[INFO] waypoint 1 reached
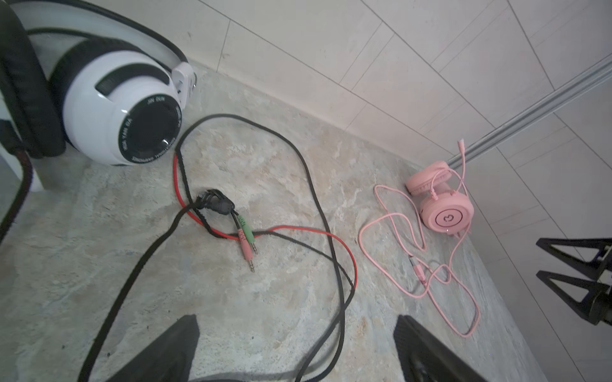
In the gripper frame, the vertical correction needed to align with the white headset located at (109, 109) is 75 millimeters up.
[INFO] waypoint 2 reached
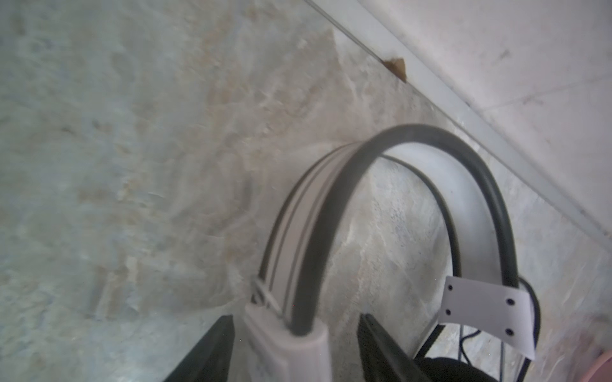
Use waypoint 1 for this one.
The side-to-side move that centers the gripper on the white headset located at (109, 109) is 135 millimeters left.
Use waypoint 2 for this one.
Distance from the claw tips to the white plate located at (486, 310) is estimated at 106 millimeters.
